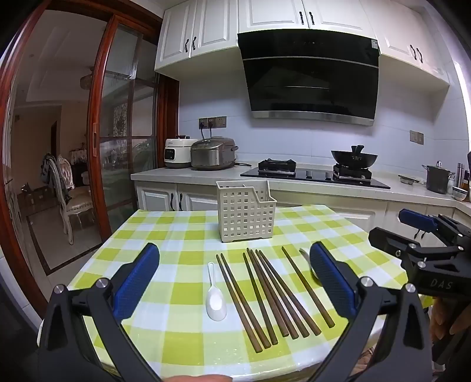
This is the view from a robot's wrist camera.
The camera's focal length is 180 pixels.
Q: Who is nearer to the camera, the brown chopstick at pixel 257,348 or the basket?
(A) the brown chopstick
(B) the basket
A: A
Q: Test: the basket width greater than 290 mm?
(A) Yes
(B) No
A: B
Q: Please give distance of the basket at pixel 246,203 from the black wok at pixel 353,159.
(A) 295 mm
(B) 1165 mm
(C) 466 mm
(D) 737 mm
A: D
